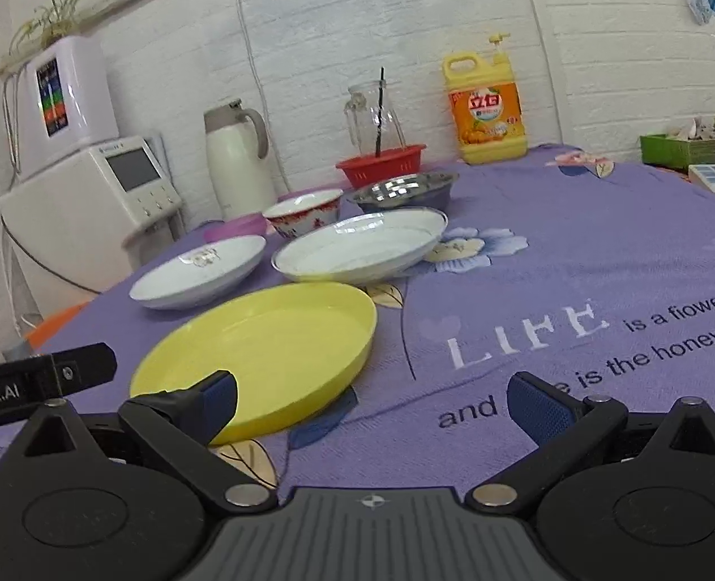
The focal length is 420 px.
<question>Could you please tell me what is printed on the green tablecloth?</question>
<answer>The tablecloth is purple; it has words and flowers.</answer>
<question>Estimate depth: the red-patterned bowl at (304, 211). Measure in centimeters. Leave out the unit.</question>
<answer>50</answer>
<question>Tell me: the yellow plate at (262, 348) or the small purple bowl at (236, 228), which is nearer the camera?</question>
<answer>yellow plate</answer>
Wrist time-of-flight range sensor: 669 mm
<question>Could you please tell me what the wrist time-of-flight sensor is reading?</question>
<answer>669 mm</answer>
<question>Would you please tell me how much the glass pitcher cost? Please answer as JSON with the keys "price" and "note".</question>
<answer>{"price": null, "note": "The price can't be told from the photo."}</answer>
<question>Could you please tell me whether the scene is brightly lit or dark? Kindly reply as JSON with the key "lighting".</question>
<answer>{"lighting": "brightly lit"}</answer>
